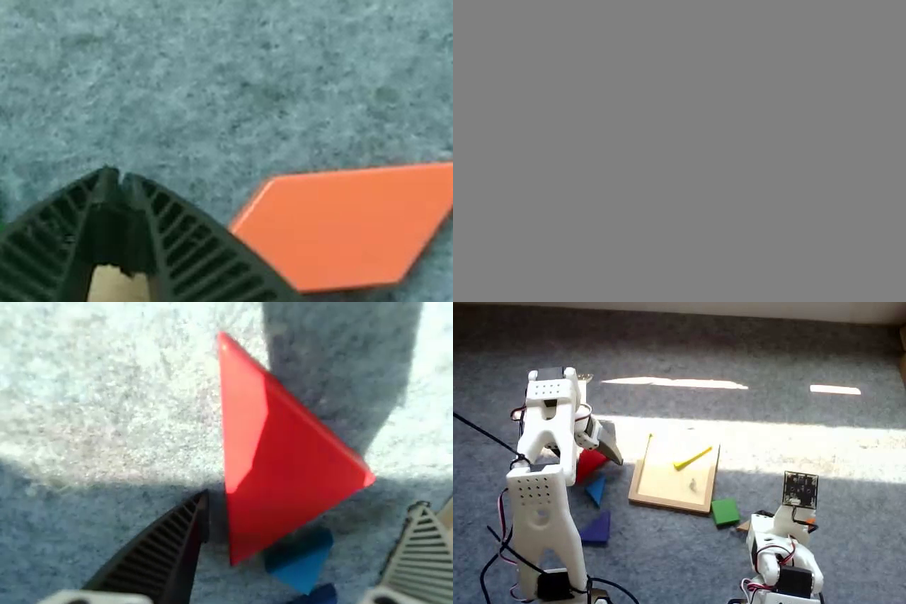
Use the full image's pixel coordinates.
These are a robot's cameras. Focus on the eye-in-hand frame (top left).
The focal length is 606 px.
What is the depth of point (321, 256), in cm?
13.3
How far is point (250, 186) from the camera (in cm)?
14.5
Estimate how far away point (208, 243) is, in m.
0.103
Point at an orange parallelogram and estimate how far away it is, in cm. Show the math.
Position in the image: (353, 221)
Opposite edges: (353, 170), (364, 288)
Span in pixels = sqrt((364 - 353)**2 + (288 - 170)**2) = 119 px
True span ~ 2.5 cm
Distance from the camera = focal length * true span / span in pixels = 606 * 2.5 / 119 = 12.7 cm
